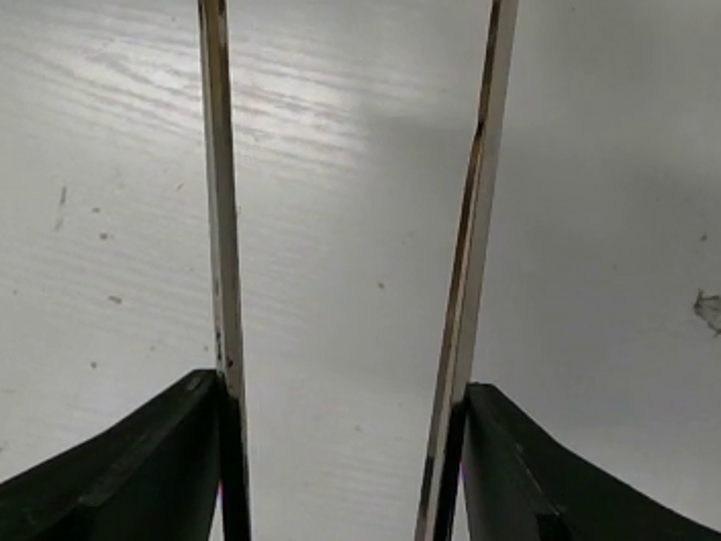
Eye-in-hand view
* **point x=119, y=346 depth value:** 0.299 metres.
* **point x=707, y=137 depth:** 0.260 metres.
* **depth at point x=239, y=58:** 0.271 metres.
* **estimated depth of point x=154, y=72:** 0.275 metres.
